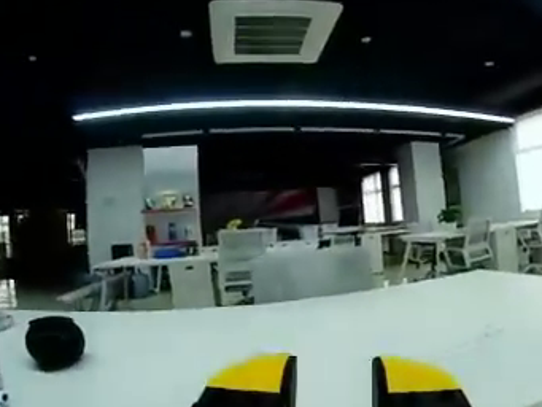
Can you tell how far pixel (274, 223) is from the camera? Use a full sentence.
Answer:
From the lens, pixel (274, 223) is about 519.7 cm away.
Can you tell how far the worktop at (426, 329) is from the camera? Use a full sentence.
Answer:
From the lens, the worktop at (426, 329) is about 61.2 cm away.
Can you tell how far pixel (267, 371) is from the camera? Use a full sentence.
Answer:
From the lens, pixel (267, 371) is about 9.8 cm away.
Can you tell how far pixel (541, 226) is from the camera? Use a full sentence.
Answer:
From the lens, pixel (541, 226) is about 339.4 cm away.
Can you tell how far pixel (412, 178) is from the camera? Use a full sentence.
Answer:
From the lens, pixel (412, 178) is about 538.7 cm away.
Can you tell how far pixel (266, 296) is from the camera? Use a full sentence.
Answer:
From the lens, pixel (266, 296) is about 113.3 cm away.
